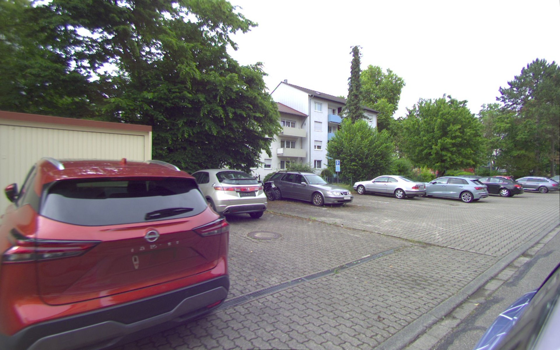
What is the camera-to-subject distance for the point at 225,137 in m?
13.5

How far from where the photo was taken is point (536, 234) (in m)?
7.24

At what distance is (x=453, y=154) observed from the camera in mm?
30462

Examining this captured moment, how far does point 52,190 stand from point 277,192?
12.8 m

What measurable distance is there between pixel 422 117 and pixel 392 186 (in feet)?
58.3

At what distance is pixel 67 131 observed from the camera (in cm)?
607

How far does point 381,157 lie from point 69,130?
19.7 m

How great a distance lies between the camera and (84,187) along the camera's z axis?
2.17 metres

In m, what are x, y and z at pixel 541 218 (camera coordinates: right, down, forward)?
(9.17, 1.56, 10.01)

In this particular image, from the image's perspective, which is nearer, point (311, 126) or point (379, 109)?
point (311, 126)

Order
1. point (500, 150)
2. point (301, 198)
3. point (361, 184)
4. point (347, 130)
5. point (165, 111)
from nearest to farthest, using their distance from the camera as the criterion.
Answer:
point (165, 111)
point (301, 198)
point (361, 184)
point (347, 130)
point (500, 150)

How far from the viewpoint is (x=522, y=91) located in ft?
120

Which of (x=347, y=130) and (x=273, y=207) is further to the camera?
(x=347, y=130)

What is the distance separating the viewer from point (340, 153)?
22.5 meters

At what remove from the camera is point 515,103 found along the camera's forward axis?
3921 cm

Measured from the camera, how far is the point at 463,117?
29.9m

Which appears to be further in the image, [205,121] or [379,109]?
[379,109]

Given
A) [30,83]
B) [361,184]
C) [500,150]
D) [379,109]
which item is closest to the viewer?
[30,83]

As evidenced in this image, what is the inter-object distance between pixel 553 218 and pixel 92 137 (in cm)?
1428

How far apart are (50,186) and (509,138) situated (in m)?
48.3

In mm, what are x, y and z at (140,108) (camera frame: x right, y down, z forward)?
(-4785, -2153, 10208)

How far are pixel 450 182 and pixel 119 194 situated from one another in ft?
63.8

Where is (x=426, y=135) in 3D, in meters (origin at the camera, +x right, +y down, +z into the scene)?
(16.30, -3.82, 31.41)
